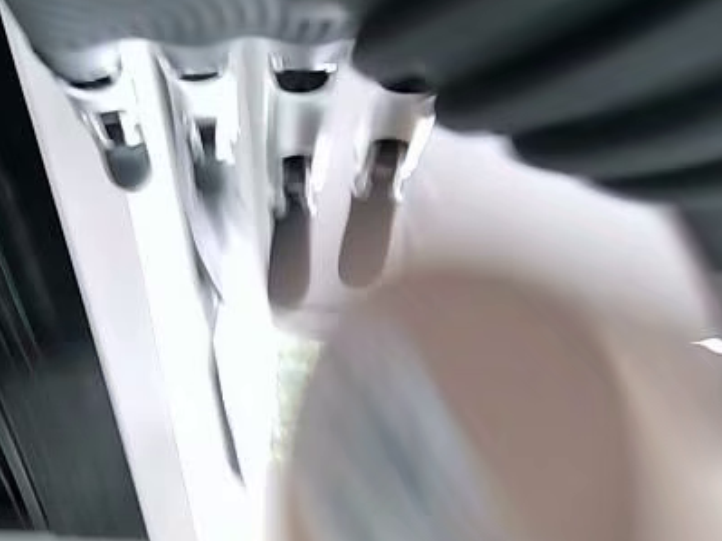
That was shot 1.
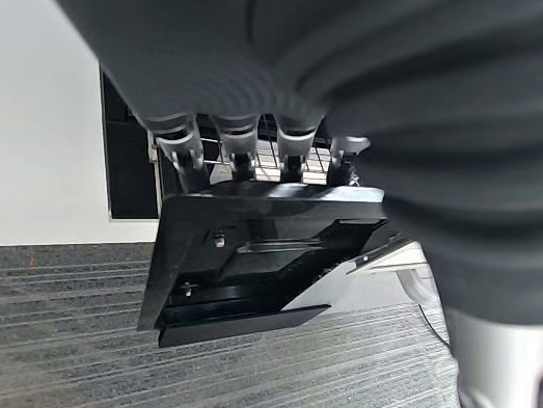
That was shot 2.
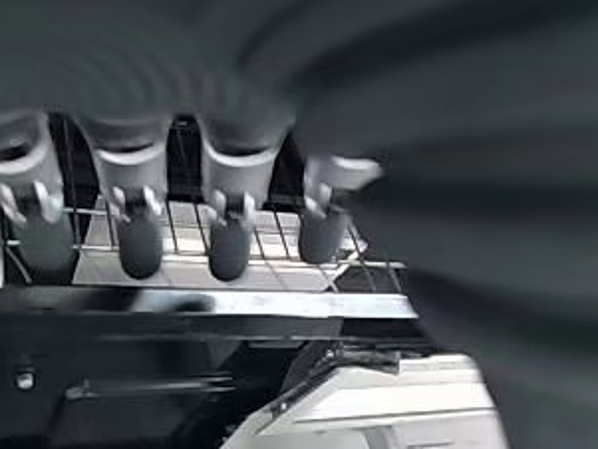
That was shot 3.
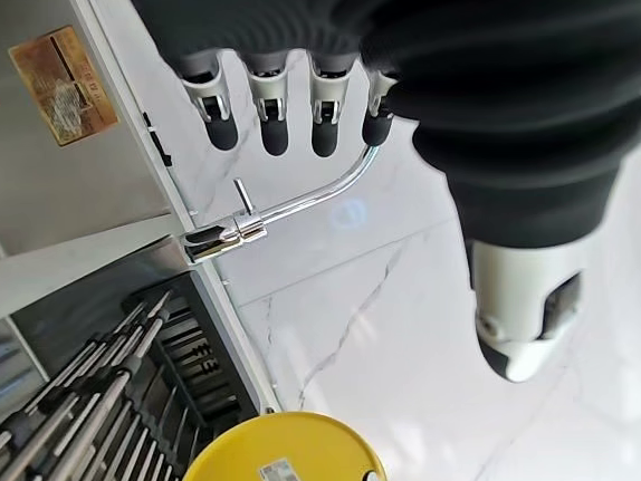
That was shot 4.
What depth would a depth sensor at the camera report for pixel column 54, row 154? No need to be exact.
That's 0.40 m.
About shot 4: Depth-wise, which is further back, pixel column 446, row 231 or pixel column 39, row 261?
Pixel column 446, row 231 is further away.
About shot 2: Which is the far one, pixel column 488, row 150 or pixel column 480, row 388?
My answer is pixel column 480, row 388.
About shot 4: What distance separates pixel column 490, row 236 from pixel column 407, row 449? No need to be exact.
Just about 0.69 m.
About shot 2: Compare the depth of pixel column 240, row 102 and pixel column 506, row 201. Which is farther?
I'd go with pixel column 240, row 102.
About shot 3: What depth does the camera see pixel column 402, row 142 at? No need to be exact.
Around 0.06 m.
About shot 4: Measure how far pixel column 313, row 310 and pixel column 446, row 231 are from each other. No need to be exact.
approx 0.27 m
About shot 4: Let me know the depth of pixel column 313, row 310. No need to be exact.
That's 0.58 m.
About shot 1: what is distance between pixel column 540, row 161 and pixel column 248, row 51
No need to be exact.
0.08 m or so.
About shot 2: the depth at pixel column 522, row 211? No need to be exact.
Pixel column 522, row 211 sits about 0.05 m away.
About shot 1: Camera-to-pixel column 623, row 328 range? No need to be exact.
Somewhere near 0.15 m.
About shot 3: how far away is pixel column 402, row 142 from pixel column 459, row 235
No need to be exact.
Around 0.01 m, point to point.
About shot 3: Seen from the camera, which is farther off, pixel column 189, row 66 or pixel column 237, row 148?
Pixel column 237, row 148.
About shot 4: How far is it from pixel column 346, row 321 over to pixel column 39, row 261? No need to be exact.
Approximately 0.48 m.
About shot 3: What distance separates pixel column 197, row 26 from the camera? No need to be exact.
Somewhere near 0.07 m.
